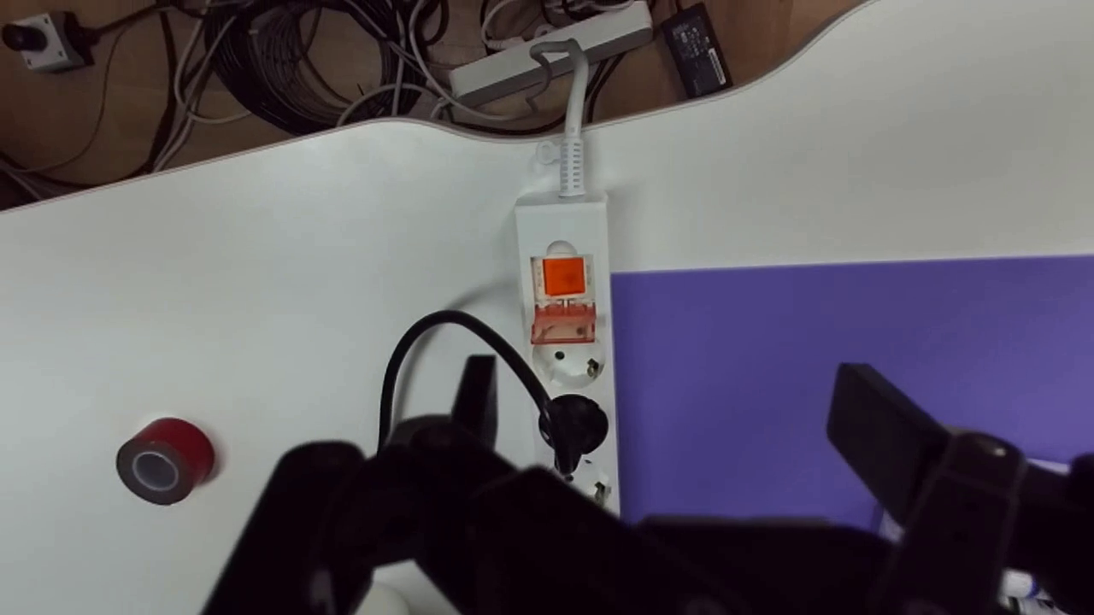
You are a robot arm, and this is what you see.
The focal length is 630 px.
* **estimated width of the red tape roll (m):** 0.06
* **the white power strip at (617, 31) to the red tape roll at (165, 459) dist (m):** 0.82
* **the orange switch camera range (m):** 0.33
